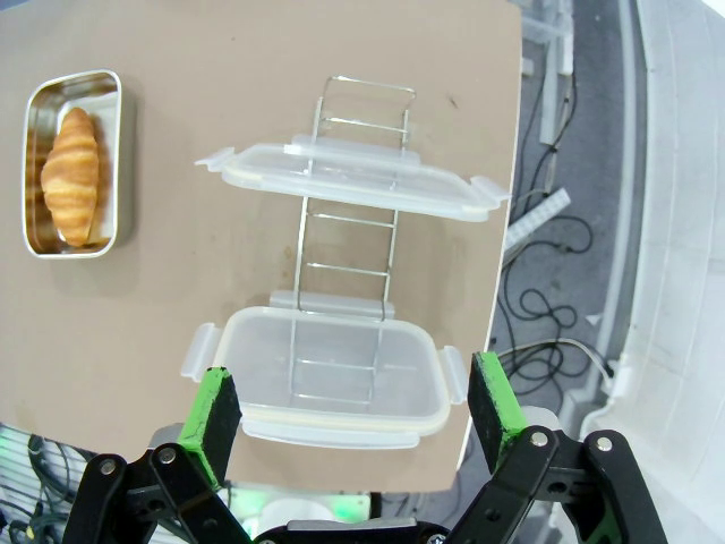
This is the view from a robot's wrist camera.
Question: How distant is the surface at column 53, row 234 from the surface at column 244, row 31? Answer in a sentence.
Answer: In the real scene, the surface at column 244, row 31 and the surface at column 53, row 234 are separated by 12.0 in, point to point.

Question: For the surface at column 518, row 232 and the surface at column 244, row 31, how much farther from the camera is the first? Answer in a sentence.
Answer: The surface at column 518, row 232 is farther from the camera than the surface at column 244, row 31 by 38.3 in.

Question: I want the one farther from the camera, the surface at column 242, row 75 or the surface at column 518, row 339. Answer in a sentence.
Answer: For the surface at column 242, row 75 versus the surface at column 518, row 339, the deeper object is the surface at column 518, row 339.

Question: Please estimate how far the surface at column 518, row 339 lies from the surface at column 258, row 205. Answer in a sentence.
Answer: The vector from the surface at column 518, row 339 to the surface at column 258, row 205 has a length of 50.7 in.

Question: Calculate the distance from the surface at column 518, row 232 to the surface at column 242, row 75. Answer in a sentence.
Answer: Going straight from the surface at column 518, row 232 to the surface at column 242, row 75 covers 45.8 in.

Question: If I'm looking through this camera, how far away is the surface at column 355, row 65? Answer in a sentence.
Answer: The z-distance from the camera to the surface at column 355, row 65 is 14.8 in.

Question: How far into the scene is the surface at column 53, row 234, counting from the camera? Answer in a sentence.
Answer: In camera coordinates, the surface at column 53, row 234 has a depth of 14.6 in.

